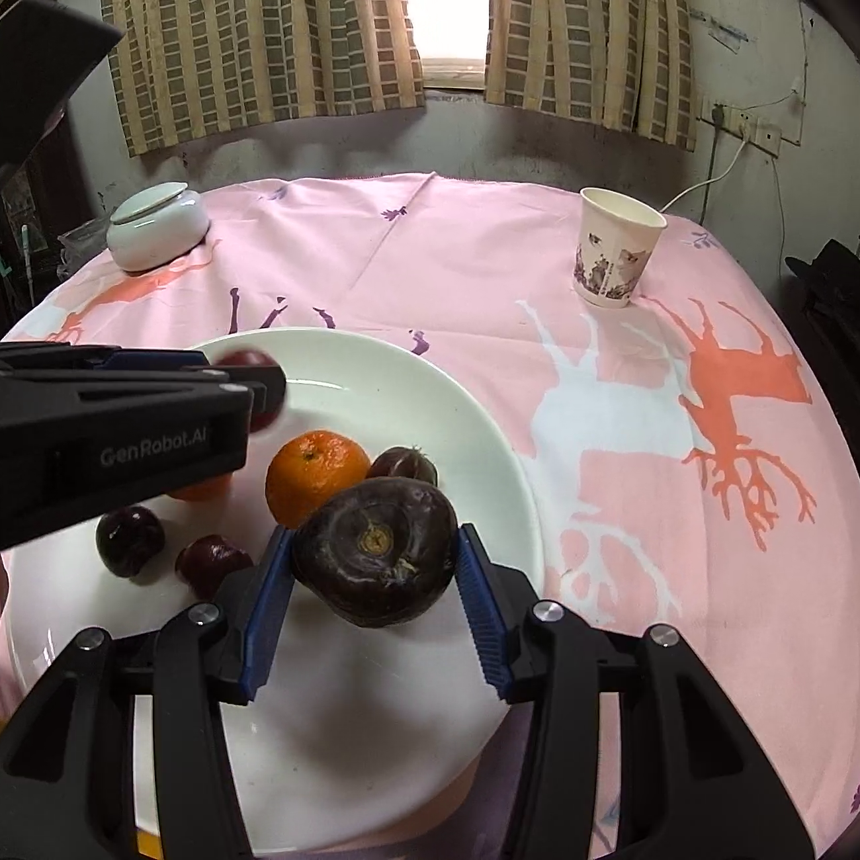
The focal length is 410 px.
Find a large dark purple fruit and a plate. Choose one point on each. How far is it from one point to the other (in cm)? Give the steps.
Large dark purple fruit: at (377, 550), depth: about 10.6 cm
Plate: at (362, 724), depth: about 12.1 cm
Offset in the image plane: about 7.5 cm
Depth offset = 12.1 - 10.6 = 1.5 cm
Straight-line distance = sqrt(offset in the image plane^2 + depth offset^2) = sqrt(7.5^2 + 1.5^2) = 7.6 cm
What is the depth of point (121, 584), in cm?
16.3
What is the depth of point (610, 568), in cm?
15.3
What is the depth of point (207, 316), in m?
0.315
